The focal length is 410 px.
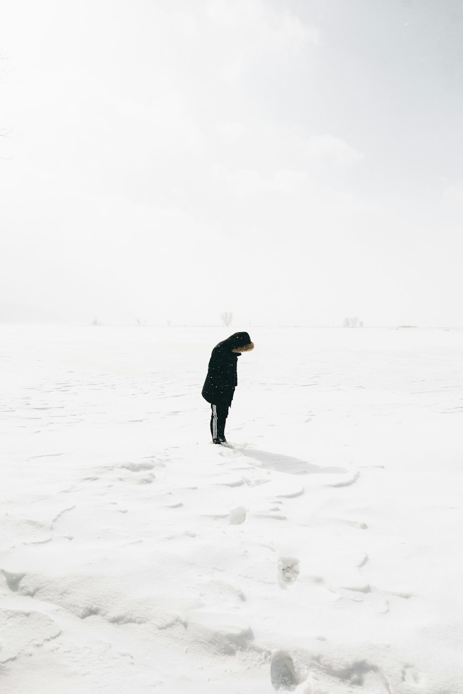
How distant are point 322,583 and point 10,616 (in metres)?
1.62

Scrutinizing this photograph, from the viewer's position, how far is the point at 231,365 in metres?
5.48

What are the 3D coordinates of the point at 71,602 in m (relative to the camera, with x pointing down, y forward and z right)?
(1.29, 2.06, -0.81)

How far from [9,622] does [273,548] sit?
1535 mm

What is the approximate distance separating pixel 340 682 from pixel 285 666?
0.78 feet

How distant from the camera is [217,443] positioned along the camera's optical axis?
538 centimetres

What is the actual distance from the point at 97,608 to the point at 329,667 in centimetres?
113

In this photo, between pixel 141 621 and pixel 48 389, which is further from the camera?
pixel 48 389

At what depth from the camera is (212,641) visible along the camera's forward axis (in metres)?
1.89

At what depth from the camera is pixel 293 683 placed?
1.73 meters

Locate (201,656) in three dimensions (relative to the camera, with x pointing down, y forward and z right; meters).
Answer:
(1.39, 1.83, -0.13)

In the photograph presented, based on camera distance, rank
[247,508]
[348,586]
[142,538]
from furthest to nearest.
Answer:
[247,508], [142,538], [348,586]

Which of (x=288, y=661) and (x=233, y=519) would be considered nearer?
(x=288, y=661)

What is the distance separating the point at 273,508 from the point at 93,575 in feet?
5.11

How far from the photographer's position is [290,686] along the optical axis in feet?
5.62

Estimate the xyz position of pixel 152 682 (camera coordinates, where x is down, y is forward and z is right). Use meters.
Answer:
(1.36, 1.65, -0.32)

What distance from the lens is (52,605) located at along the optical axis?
6.66 feet

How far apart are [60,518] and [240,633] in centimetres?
165

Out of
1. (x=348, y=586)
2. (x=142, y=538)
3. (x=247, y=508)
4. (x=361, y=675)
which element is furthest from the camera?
(x=247, y=508)

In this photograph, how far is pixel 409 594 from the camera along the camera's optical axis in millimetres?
2250

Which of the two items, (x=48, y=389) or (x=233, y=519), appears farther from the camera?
(x=48, y=389)

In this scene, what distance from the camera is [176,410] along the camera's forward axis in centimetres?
770

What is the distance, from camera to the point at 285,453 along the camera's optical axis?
5.03 meters
